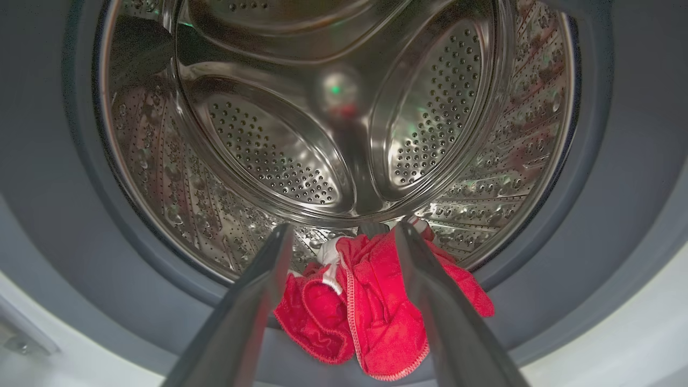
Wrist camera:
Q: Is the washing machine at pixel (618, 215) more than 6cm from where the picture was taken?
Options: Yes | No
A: Yes
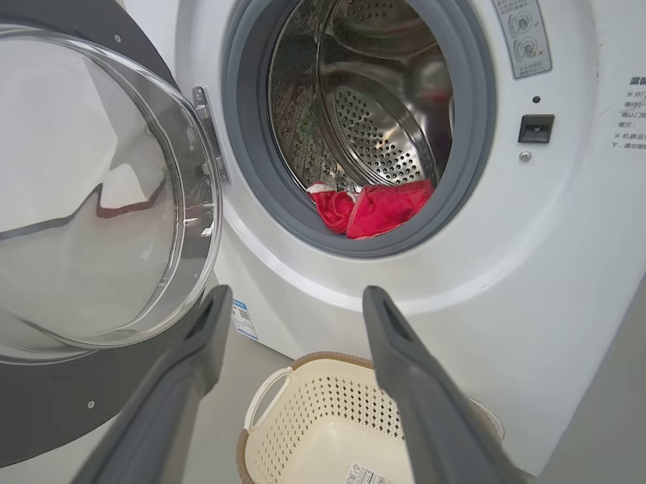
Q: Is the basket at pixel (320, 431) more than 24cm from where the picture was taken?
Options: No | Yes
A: Yes
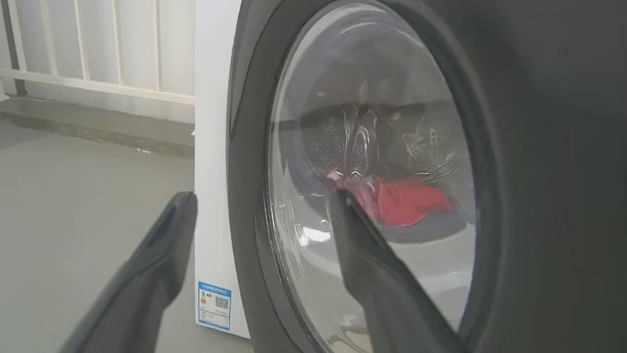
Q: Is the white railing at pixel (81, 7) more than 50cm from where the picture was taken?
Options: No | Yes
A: Yes
